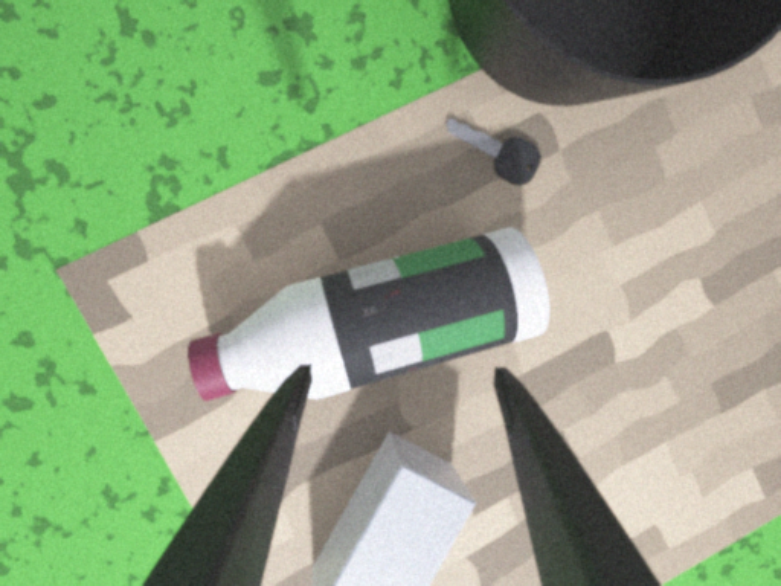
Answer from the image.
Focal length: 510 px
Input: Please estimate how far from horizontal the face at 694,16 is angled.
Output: ~79 deg
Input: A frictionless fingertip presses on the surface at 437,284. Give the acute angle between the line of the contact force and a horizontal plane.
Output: ~63 deg
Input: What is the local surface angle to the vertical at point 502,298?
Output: ~88 deg
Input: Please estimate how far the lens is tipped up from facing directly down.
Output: ~8 deg
